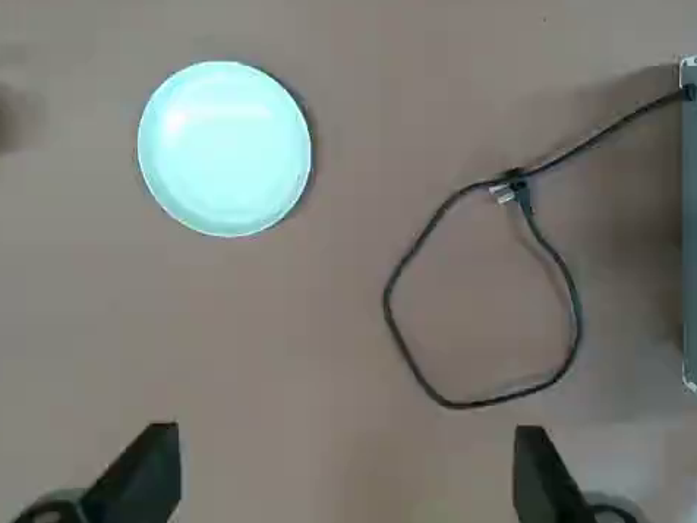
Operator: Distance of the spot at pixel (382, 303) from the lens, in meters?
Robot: Estimated at 0.664 meters.
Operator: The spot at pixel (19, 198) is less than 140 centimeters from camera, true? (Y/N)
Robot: Y
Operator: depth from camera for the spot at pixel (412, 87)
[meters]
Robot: 0.603 meters or so.
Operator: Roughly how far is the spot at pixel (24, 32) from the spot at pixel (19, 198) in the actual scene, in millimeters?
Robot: roughly 178 millimeters
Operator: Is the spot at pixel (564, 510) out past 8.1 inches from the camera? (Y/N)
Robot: N
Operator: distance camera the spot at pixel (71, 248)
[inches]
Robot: Roughly 26.2 inches.
